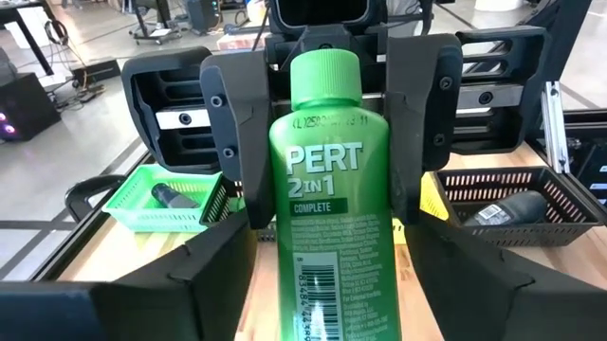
Which vertical rule-of-thirds line is the black bin at [470, 188] farther from: right or left?
Left
With the gripper at the image centre, which of its sides is less likely to bump the black bin at [470, 188], right or left?
Left
